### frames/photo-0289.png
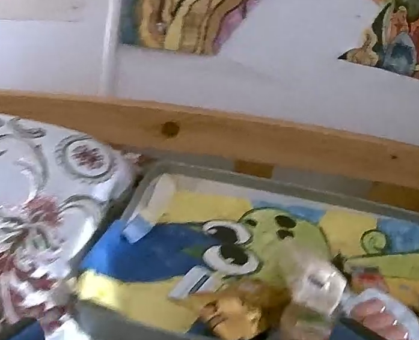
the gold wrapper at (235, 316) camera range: 315 millimeters.
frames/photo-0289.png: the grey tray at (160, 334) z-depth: 311 millimeters.
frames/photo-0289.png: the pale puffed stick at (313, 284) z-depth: 310 millimeters.
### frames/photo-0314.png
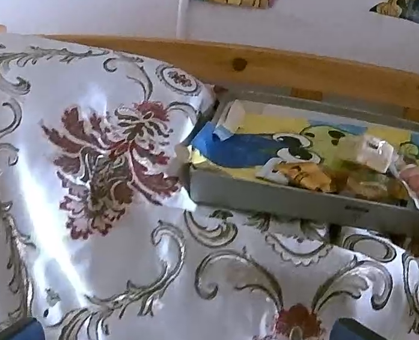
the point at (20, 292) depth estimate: 298 millimeters.
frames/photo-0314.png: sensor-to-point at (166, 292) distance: 341 millimeters.
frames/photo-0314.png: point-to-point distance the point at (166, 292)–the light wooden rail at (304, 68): 426 millimeters.
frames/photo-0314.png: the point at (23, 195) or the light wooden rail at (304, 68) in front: The point at (23, 195).
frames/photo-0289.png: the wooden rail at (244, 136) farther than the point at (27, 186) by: 151 millimeters.
